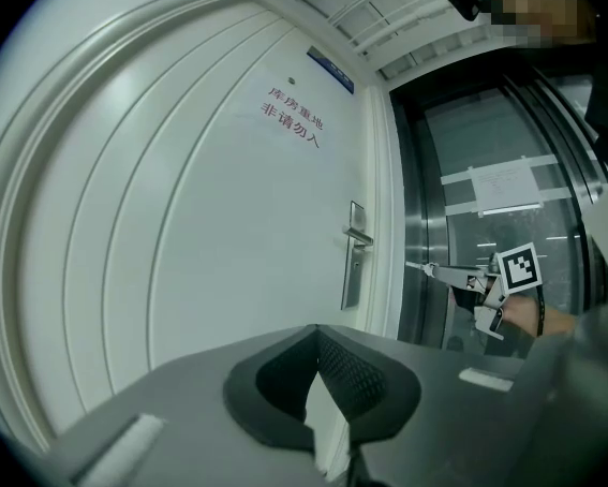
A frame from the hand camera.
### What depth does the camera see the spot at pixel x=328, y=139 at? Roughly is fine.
46 cm

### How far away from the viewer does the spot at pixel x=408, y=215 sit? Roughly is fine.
69 cm

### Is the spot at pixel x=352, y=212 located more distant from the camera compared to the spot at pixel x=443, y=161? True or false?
false

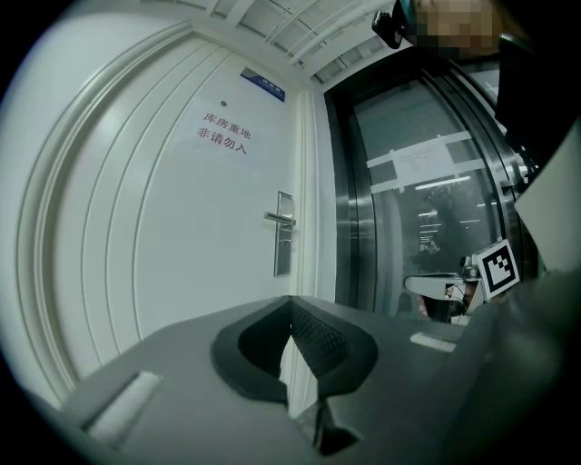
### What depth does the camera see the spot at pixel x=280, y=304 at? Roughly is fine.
9 cm

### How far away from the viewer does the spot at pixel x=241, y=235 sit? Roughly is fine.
43 cm

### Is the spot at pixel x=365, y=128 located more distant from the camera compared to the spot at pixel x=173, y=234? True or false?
true

